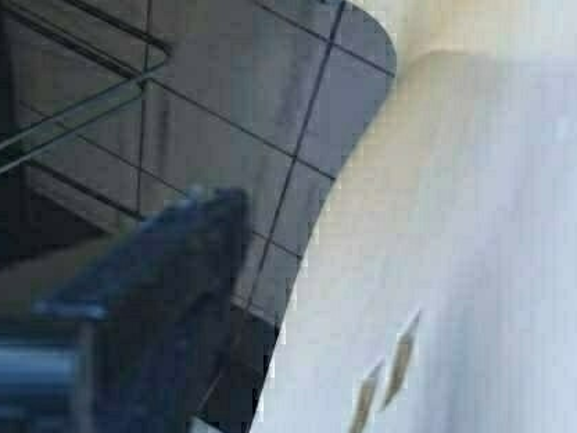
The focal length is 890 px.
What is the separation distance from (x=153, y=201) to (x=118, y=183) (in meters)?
0.074

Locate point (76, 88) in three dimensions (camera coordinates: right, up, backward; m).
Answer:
(-0.351, 0.215, -1.518)

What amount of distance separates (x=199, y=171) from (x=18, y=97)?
1.151 feet

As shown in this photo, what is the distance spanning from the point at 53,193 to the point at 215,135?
0.540 metres

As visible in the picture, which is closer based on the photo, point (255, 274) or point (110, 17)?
point (110, 17)

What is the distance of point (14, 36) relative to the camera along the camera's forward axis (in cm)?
148.3

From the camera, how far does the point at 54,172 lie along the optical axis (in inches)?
70.52

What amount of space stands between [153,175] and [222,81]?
352mm

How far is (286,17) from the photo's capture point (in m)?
1.173

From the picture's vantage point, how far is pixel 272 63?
1.254 meters

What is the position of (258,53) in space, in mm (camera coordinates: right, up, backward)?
(-42, 229, -1253)

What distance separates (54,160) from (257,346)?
59.7 cm

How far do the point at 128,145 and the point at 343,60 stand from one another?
0.544 metres

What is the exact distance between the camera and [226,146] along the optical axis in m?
1.468

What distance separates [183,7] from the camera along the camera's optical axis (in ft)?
4.084

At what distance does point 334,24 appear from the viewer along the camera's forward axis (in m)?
1.144

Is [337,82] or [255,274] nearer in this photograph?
[337,82]

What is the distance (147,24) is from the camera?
1307 millimetres

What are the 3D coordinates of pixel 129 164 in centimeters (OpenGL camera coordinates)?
(-28.4, 9.4, -163.8)

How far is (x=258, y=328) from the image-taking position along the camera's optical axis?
6.330ft

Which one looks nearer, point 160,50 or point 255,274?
point 160,50
